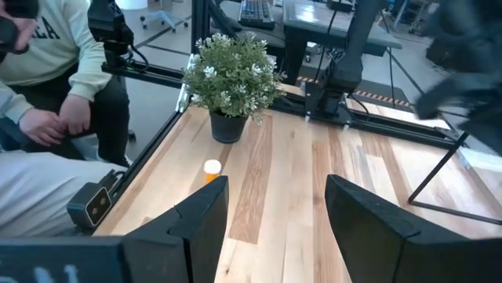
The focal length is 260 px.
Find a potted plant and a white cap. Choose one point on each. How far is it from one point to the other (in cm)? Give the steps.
Potted plant: at (230, 79), depth ≈ 45.1 cm
White cap: at (212, 165), depth ≈ 41.7 cm
Gap in the image plane ≈ 15.1 cm
Depth gap = 45.1 − 41.7 = 3.4 cm
Straight-line distance = √(gap in the image plane² + depth gap²) = √(15.1² + 3.4²) = 15.5 cm
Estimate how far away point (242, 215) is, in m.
0.42
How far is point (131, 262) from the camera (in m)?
0.04
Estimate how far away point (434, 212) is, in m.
0.50
